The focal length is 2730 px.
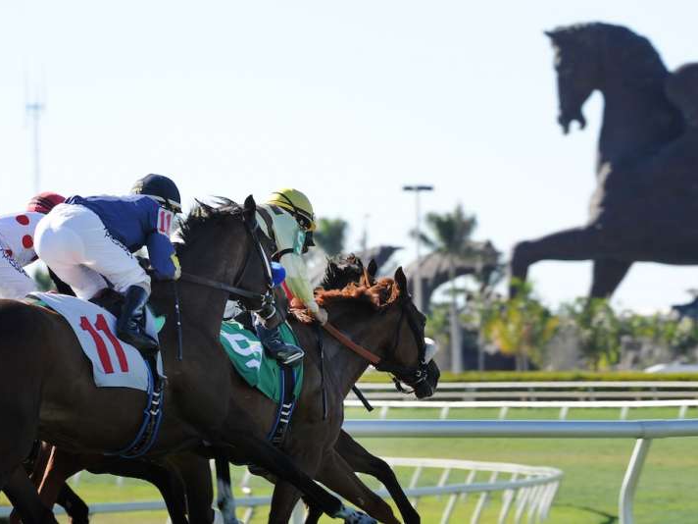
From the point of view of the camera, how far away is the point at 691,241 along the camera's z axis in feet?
255

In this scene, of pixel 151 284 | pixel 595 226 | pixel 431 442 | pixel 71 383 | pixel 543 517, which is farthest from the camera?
pixel 595 226

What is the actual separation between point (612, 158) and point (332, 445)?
67709 mm

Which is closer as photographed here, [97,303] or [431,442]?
[97,303]

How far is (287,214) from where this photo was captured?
12657 millimetres

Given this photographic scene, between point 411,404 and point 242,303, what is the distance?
16.2 meters

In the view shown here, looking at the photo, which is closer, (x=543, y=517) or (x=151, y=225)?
(x=151, y=225)

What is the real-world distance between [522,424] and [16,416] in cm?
332

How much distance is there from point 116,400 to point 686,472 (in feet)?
24.2

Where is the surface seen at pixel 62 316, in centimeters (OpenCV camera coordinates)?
(-93, 18, 885)

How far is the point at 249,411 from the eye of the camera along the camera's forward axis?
10571 millimetres

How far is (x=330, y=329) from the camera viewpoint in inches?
501

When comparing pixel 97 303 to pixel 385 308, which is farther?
pixel 385 308

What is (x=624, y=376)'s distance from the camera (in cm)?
5033

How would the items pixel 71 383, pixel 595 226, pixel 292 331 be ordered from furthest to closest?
pixel 595 226
pixel 292 331
pixel 71 383

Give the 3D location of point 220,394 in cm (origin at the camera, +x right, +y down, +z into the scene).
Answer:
(-46, 48, 983)

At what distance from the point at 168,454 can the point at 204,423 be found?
266 mm

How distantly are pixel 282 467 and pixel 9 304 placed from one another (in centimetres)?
174

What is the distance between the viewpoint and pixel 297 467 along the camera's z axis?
10024 mm

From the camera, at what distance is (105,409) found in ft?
29.3

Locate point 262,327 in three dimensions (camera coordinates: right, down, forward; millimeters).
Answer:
(-361, 271, 11368)

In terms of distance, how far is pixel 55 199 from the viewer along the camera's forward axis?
11.9 meters

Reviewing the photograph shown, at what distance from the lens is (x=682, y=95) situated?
78542 mm
